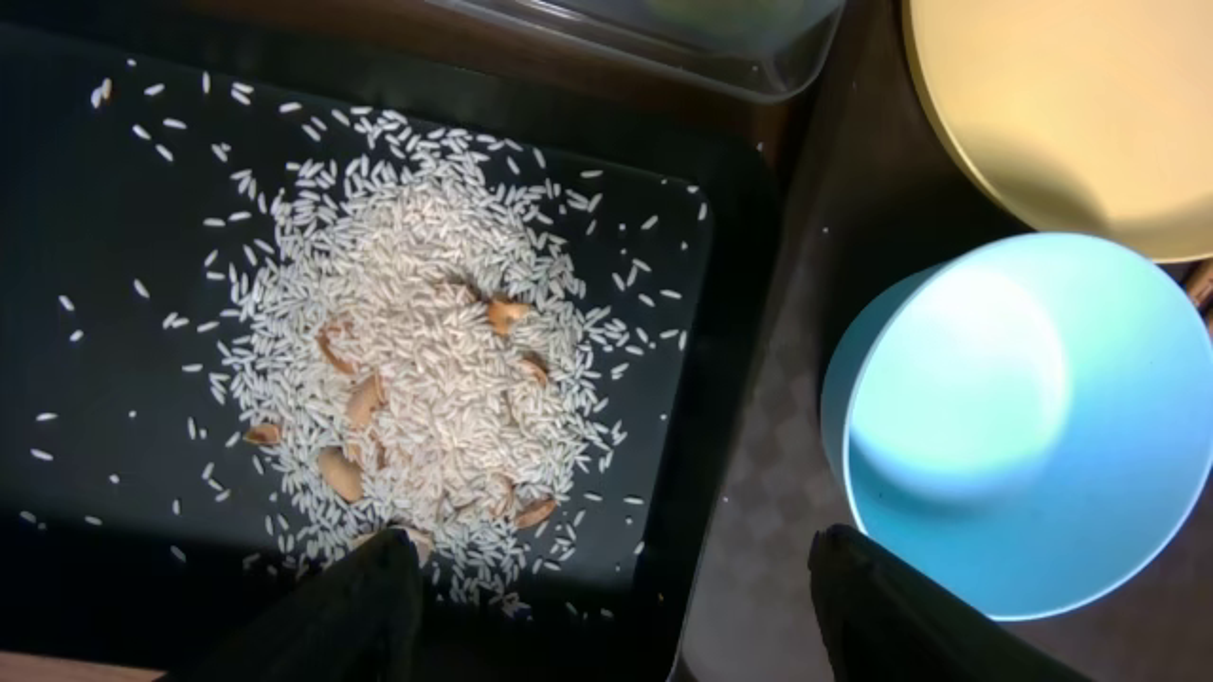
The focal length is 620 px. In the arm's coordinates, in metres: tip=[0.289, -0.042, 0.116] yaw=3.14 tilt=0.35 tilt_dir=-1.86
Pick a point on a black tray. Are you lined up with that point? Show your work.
Black tray: at (103, 603)
Going straight down, the gripper lands at: (573, 395)
Gap right in the image: about -0.154 m
Gap up in the image: about -0.064 m
Image right, in the arm's axes = (cos(yaw), sin(yaw)) = (cos(3.14), sin(3.14)) = (-1.000, 0.002)
Image up, in the arm's axes = (-sin(yaw), cos(yaw)) = (-0.002, -1.000)
Move = gap right * image right + gap up * image up = -0.154 * (-1.000, 0.002) + (-0.064) * (-0.002, -1.000) = (0.154, 0.064) m
New position = tip + move = (0.289, -0.042) + (0.154, 0.064) = (0.443, 0.022) m
Length of the move = sqrt(0.154^2 + 0.064^2) = 0.167 m
Lined up (within 0.02 m)? 0.167 >= 0.02, so no
